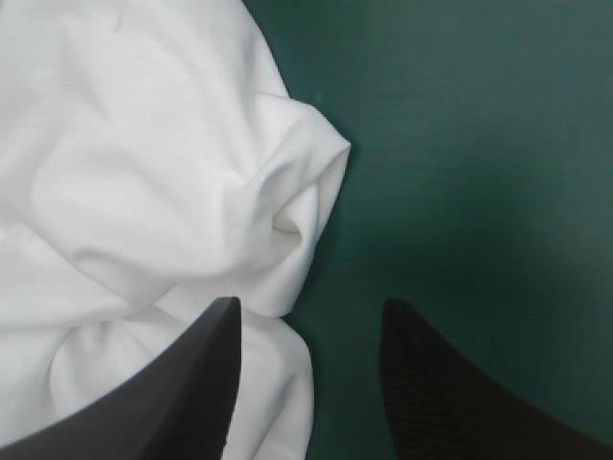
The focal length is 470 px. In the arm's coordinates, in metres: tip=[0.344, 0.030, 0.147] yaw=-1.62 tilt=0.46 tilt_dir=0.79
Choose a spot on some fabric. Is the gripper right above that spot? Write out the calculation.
Fabric: at (169, 184)
Spot straight below the gripper: (371, 278)
Offset right in the image ≈ -0.070 m
Offset up in the image ≈ 0.037 m
Image right, in the arm's axes = (cos(yaw), sin(yaw)) = (cos(-1.62), sin(-1.62)) = (-0.049, -0.999)
Image up, in the arm's axes = (-sin(yaw), cos(yaw)) = (0.999, -0.049)
Move = offset right · image right + offset up · image up = -0.070 · (-0.049, -0.999) + 0.037 · (0.999, -0.049) = (0.040, 0.068) m
New position = tip + move = (0.344, 0.030) + (0.040, 0.068) = (0.384, 0.098) m
Distance to move = √(0.040² + 0.068²) = 0.079 m
Lined up (within 0.02 m)? 0.079 ≥ 0.02, so no
